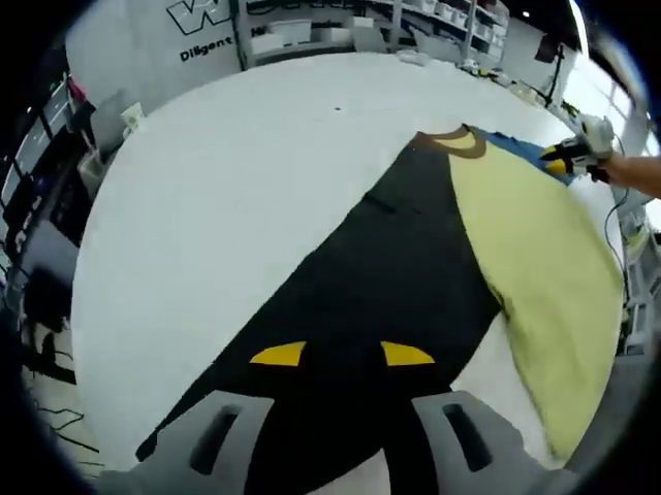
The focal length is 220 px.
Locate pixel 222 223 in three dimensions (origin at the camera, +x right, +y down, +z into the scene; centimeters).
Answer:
(-9.9, -2.1, 17.6)

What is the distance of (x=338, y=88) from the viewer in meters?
0.354

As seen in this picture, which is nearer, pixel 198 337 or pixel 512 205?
pixel 198 337

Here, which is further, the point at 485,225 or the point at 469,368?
the point at 485,225

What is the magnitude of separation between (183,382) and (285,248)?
0.432 feet

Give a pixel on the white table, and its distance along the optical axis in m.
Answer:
(227, 175), 0.211 m

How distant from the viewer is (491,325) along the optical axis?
5.01 inches

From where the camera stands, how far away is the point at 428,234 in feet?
0.538

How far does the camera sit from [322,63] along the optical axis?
0.523 metres

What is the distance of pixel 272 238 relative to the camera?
0.548ft

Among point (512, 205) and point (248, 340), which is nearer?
point (248, 340)

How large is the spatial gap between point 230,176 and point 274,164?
0.049 metres

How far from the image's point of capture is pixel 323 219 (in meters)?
0.176

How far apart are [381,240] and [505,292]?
0.111 m

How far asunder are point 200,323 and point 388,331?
130 millimetres

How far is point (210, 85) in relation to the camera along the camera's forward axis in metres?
0.504

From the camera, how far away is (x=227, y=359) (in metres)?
0.118

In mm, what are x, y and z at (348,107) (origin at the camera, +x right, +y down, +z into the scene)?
(22, -219, 295)
